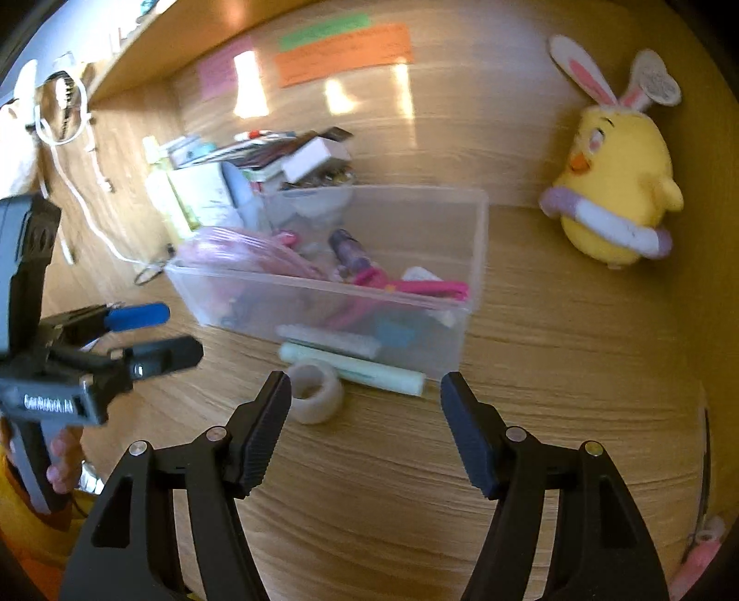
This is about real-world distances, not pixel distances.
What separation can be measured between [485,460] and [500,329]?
157 mm

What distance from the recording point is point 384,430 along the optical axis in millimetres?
162

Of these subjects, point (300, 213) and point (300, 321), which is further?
point (300, 213)

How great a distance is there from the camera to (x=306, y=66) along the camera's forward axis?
0.301 metres

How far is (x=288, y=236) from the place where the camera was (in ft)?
1.037

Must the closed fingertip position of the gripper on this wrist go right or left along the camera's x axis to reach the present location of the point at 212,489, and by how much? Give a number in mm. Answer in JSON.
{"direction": "left", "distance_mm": 37}

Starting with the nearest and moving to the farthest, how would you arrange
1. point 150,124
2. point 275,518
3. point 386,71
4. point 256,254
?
point 275,518 → point 256,254 → point 386,71 → point 150,124

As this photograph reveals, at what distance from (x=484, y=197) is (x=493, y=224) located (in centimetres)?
12.3

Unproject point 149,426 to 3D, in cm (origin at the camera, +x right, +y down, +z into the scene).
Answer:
(-18.6, 10.2, 18.0)

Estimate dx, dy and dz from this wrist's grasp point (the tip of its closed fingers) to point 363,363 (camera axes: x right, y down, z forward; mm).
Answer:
(-2, 0, 57)

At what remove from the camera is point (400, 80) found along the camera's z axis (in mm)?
288

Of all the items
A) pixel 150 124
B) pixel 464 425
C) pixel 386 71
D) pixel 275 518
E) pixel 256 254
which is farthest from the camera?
pixel 150 124

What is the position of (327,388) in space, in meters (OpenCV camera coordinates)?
(-0.022, 0.048, 0.165)

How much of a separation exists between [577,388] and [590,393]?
12mm

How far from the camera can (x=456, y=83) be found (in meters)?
0.267

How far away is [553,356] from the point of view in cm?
17.4

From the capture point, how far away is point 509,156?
12.14 inches

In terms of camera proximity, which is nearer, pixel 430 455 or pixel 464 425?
pixel 464 425

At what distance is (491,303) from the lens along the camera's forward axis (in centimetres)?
22.5

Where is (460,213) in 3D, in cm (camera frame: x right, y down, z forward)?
(9.0, -8.8, 24.8)

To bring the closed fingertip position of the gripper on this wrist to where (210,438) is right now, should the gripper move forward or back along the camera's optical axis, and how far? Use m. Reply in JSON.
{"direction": "back", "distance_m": 0.061}

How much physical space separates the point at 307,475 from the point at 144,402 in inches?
7.14

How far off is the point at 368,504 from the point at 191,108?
2.170ft

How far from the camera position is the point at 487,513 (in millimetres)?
111

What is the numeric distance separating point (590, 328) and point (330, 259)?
10.59 inches

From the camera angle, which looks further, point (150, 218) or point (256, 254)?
point (150, 218)

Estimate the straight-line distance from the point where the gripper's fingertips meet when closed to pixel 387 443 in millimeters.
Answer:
52
